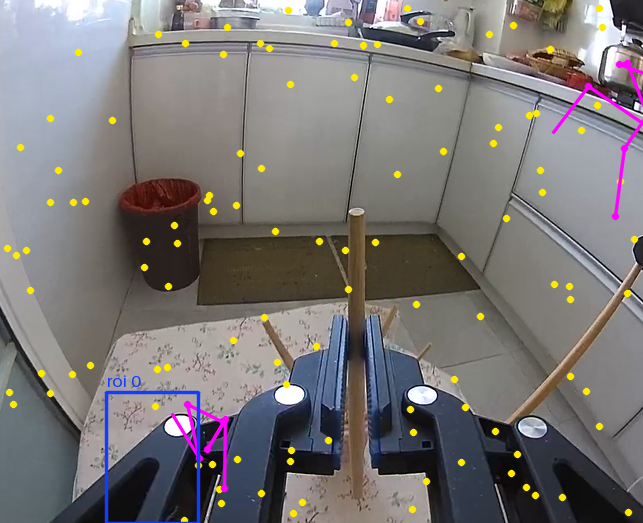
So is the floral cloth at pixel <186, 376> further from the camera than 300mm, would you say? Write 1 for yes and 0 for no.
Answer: 1
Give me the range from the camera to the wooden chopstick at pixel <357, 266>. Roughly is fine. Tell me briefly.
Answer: About 131mm.
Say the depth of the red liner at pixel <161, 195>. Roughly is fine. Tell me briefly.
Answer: Close to 1093mm.
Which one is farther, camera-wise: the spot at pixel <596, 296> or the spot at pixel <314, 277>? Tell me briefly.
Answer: The spot at pixel <314, 277>, by depth.
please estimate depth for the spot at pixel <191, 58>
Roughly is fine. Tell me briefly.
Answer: Looks like 931mm.
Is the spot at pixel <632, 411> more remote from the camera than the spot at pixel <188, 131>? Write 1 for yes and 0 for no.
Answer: 0
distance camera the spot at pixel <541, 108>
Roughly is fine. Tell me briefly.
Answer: Roughly 799mm.
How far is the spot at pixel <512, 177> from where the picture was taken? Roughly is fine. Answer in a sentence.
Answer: I'd say 967mm.
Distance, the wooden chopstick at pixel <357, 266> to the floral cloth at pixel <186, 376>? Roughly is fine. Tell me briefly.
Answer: Somewhere around 507mm.
